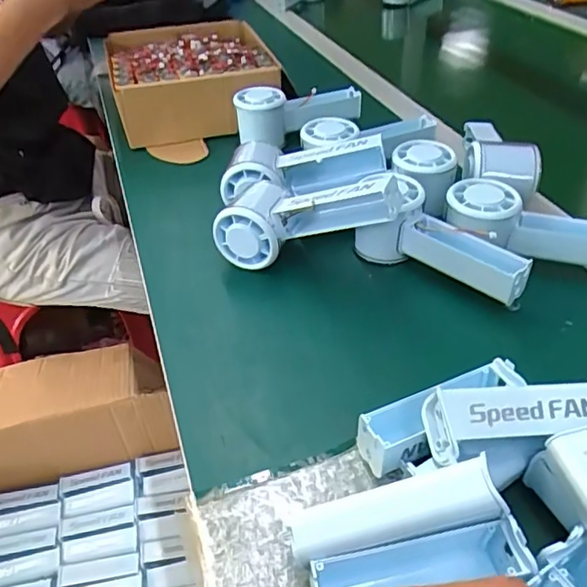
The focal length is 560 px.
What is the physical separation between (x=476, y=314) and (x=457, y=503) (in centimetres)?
20.4

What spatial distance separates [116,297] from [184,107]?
1.172ft

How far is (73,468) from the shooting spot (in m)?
0.835

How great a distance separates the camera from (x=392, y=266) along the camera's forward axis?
474 millimetres

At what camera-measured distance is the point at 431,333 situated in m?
0.435

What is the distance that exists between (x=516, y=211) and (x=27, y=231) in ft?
2.243

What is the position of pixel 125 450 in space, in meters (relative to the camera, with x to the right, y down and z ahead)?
(-0.252, 0.237, 0.838)

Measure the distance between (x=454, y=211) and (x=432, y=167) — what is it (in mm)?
61

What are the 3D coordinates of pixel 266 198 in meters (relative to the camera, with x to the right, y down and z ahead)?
(-0.022, -0.077, 0.450)

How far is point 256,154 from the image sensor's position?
51.9 cm

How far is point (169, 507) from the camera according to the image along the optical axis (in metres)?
0.787

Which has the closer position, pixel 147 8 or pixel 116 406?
pixel 116 406

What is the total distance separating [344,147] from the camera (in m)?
0.506

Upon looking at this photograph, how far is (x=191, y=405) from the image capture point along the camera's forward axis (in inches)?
14.96

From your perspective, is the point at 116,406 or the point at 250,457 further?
the point at 116,406

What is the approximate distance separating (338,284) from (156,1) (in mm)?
769

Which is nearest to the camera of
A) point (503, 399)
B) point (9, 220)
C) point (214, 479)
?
point (503, 399)

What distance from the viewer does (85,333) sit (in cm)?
145.0

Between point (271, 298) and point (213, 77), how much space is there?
12.38 inches

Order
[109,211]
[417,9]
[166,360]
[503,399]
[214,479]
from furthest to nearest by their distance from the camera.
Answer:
[417,9] > [109,211] > [166,360] > [214,479] > [503,399]

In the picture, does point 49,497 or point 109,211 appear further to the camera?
point 109,211

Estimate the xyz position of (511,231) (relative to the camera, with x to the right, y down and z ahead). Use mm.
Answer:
(173, -49, 441)

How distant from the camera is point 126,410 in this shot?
2.555 ft
